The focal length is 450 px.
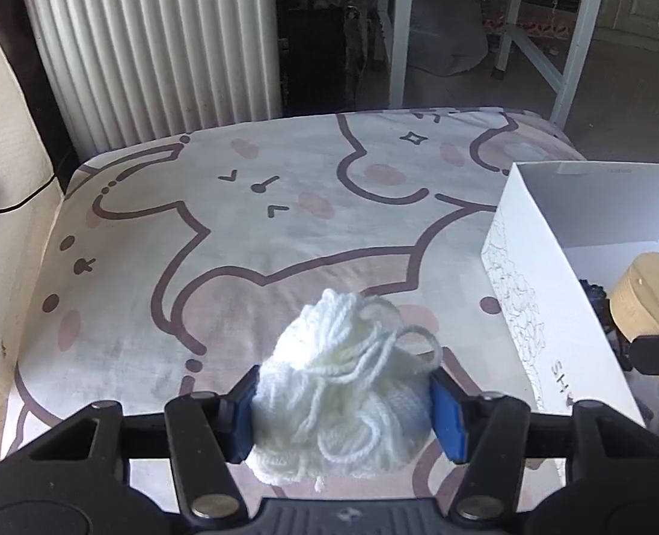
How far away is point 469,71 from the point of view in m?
1.082

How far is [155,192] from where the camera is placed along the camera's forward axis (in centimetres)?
50.9

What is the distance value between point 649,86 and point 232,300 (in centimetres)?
150.4

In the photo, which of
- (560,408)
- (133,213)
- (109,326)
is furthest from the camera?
(133,213)

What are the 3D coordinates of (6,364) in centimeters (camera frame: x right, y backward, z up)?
(-33.7, -37.1, -10.0)

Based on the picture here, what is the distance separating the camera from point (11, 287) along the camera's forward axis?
0.397 meters

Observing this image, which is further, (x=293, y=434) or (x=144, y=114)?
(x=144, y=114)

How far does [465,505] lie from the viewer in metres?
0.059

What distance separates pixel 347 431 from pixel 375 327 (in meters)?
0.033

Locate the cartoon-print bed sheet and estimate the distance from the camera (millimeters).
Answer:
(241, 218), 471 millimeters

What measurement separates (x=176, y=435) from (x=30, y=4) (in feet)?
2.046

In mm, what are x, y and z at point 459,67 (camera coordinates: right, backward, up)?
(329, -1039, 516)

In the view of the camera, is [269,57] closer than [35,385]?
No

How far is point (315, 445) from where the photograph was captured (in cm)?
11.8

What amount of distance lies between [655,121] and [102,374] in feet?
4.563

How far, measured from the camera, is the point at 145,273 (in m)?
0.430

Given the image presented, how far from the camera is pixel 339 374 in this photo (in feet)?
0.406

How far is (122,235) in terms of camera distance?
1.538 ft
